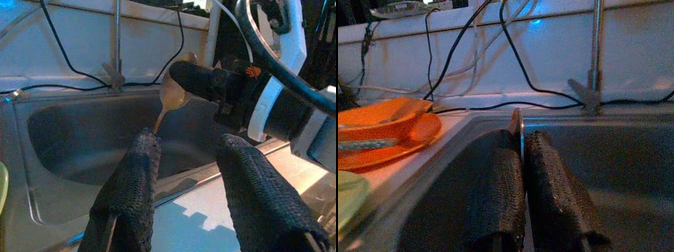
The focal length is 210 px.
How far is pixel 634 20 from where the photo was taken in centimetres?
37.6

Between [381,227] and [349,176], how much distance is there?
105 millimetres

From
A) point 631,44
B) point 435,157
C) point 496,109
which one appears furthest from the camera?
point 496,109

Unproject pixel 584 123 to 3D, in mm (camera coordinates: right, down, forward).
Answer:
(147, 2, 389)

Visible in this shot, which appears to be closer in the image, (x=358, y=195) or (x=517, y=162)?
(x=517, y=162)

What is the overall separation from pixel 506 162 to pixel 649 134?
1.218 feet

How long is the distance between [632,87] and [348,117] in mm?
569

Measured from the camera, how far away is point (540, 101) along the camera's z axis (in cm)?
46.9

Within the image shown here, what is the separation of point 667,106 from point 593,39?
7.68 inches

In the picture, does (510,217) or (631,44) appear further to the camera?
(631,44)

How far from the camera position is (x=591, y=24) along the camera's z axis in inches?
15.55

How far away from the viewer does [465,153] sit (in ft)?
1.160

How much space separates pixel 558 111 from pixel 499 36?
0.205 metres

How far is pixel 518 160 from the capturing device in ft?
0.239

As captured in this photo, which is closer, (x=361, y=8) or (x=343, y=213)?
(x=343, y=213)

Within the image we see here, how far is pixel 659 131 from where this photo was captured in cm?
34.4

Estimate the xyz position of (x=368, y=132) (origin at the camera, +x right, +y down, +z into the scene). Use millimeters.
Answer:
(-210, 17, 314)

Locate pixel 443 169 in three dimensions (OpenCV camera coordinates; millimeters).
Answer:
(-91, 68, 299)

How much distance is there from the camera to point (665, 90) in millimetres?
409

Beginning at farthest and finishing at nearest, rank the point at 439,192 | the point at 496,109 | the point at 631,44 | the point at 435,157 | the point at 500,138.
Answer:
the point at 496,109 > the point at 631,44 > the point at 435,157 > the point at 439,192 > the point at 500,138

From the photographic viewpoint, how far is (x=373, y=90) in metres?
0.583

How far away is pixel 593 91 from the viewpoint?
0.382 m

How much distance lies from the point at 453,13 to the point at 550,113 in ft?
0.970
